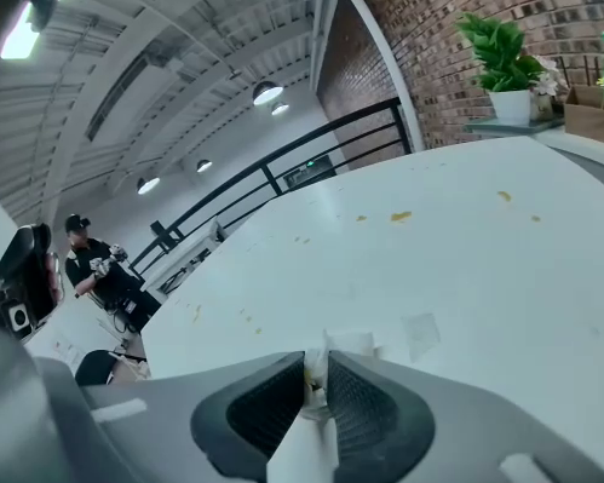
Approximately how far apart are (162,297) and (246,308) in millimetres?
1173

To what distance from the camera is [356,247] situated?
192mm

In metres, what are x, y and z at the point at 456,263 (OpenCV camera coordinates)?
(0.117, 0.014, 0.110)

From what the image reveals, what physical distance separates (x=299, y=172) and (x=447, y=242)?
669.9 cm

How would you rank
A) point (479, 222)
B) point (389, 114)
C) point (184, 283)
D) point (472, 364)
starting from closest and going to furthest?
point (472, 364)
point (479, 222)
point (184, 283)
point (389, 114)

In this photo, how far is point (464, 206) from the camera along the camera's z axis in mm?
152

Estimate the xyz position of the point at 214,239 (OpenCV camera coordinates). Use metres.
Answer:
(-0.572, -0.022, 1.151)

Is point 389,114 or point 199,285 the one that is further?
point 389,114

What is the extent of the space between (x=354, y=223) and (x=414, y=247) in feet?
0.330

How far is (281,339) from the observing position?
0.139m

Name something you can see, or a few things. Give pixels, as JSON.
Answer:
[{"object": "small crumpled tissue", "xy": [344, 344]}]

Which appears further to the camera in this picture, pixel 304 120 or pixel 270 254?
pixel 304 120

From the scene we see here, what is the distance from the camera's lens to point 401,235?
0.170 m

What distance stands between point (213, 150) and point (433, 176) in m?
6.826

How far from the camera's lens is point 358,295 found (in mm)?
137

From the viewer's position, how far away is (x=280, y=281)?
21.3 cm

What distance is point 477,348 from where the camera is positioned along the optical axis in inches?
2.44

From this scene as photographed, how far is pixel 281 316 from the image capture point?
0.534 feet
